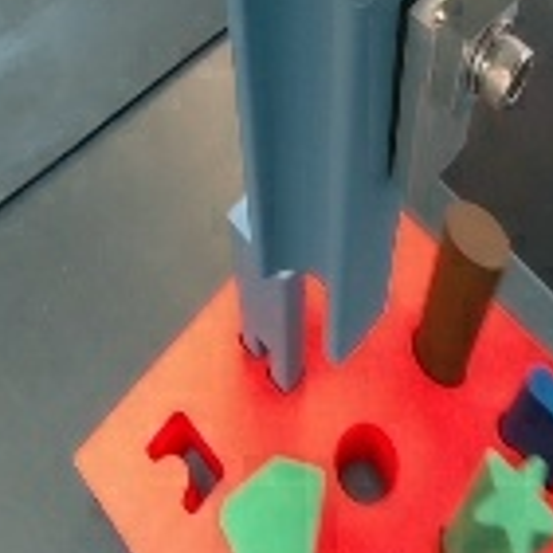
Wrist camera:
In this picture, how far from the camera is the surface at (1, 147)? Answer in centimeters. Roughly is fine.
48
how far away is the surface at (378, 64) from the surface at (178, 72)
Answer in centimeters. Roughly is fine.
45
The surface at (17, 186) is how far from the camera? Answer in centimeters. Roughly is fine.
49
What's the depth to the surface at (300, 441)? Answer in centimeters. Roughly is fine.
36
